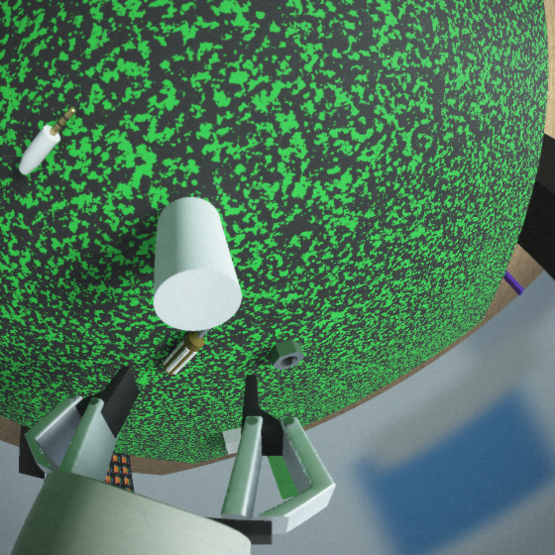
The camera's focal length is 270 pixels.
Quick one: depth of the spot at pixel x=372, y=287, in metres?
0.215 m
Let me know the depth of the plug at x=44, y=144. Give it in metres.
0.068 m
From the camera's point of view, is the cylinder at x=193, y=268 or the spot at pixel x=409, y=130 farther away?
the spot at pixel x=409, y=130
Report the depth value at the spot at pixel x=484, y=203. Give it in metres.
0.190 m
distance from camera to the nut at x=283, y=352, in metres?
0.219 m
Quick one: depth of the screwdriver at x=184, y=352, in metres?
0.175 m
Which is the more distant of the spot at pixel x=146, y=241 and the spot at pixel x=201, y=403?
the spot at pixel x=201, y=403
